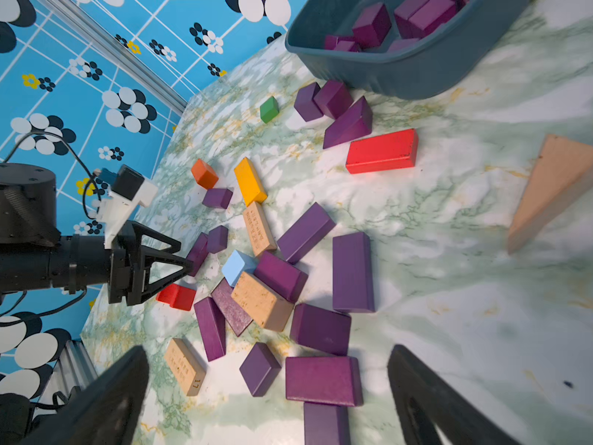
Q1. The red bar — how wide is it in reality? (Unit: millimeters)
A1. Approx. 32 mm

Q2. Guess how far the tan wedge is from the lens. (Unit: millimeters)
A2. Approx. 134 mm

